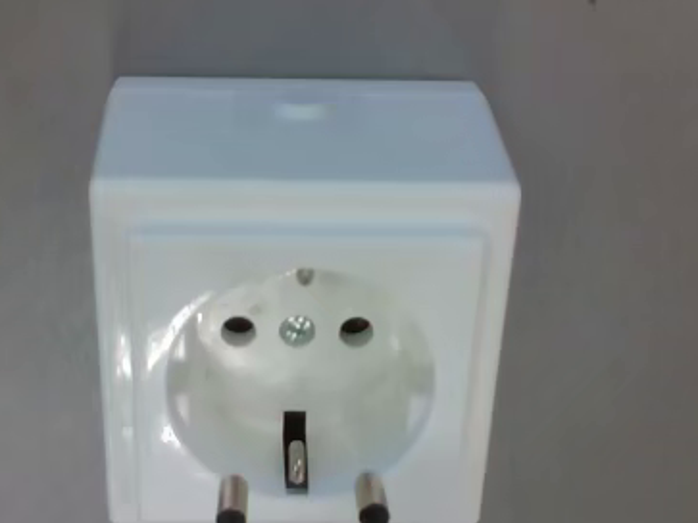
1. Judging from the image, how far is the spot at pixel <445, 120> from the spot at pixel <652, 335>? I need it in m.
0.071 metres
2. What's the difference between how far the spot at pixel <652, 335> is and how far the spot at pixel <316, 350> is from the camera? I need it in m.
0.041 metres
3. Now find how far the spot at pixel <595, 460> is from the spot at pixel <27, 348>. I need it in m.
0.113 metres
4. Camera distance of the spot at pixel <445, 120>? I need it in m.
0.183 metres
5. Estimate the true distance between the spot at pixel <697, 343> and the spot at pixel <316, 350>. I need it in m.
0.082 metres
6. What is the distance between the camera and the spot at pixel <27, 348>? I need it in m.
0.220 metres
7. Is the camera more than 0.47 metres away from the spot at pixel <697, 343>? (Y/N)
N
8. Does the gap between the lens and the spot at pixel <297, 187> exceed 0.3 metres? (Y/N)
N
